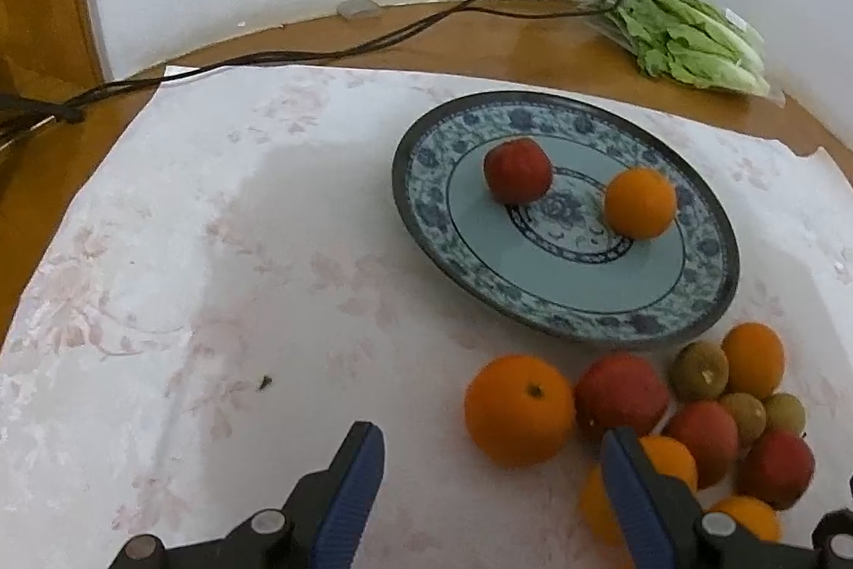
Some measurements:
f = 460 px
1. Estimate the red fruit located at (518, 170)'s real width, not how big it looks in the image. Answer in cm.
3.1 cm.
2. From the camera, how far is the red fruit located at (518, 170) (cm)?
19.6 cm.
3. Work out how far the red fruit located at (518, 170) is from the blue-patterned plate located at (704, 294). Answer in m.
0.102 m.
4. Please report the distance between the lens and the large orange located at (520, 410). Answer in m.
0.133 m.
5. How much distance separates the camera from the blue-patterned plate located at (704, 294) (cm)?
19.8 cm.
